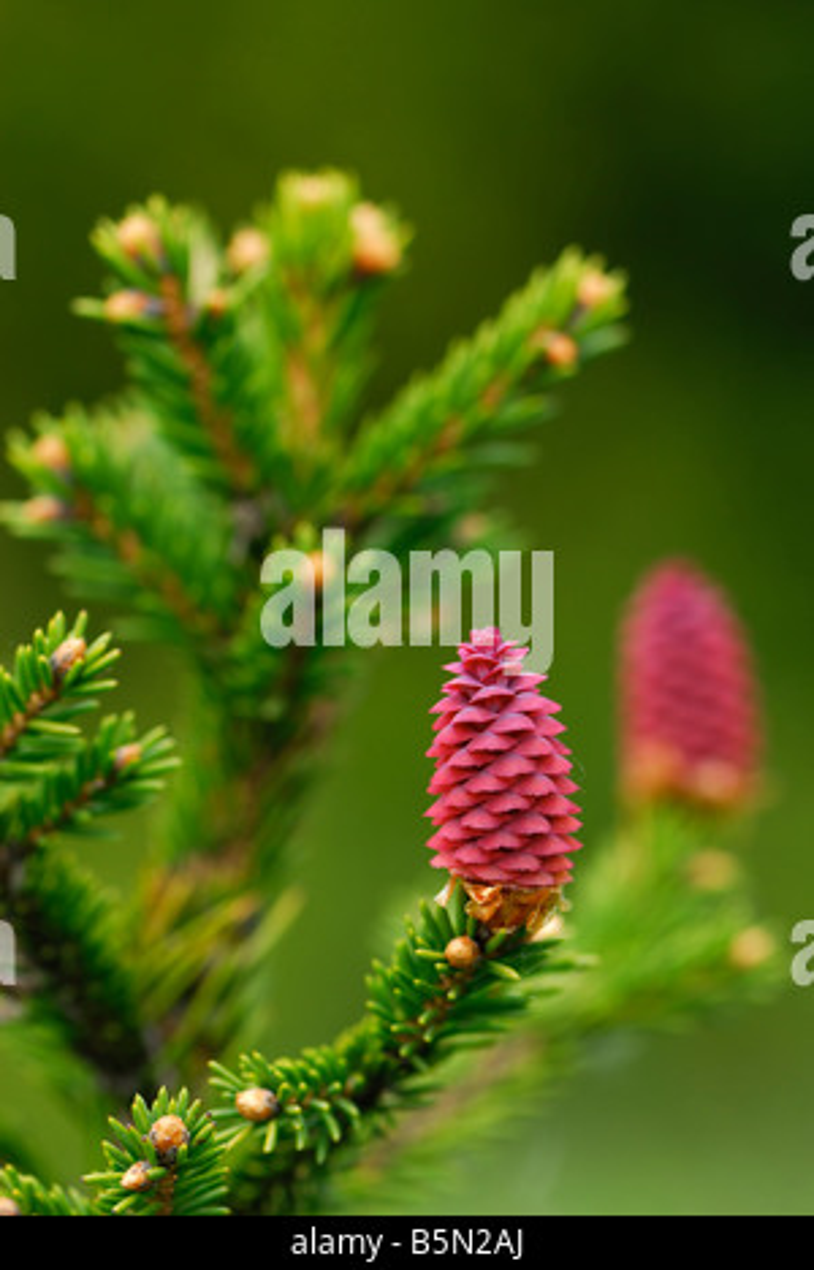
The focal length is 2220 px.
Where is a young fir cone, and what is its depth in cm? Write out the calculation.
Pixel: (503, 788)
Opposite edges: (487, 630), (516, 929)
Size in the image = √((516 - 487)² + (929 - 630)²) = 300 px
True size ≈ 4.5 cm
Distance from the camera = focal length · true size / size in the image = 2220 · 4.5 / 300 = 33.3 cm
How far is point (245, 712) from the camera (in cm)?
43.3
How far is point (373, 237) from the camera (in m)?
0.46
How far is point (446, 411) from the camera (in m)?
0.44
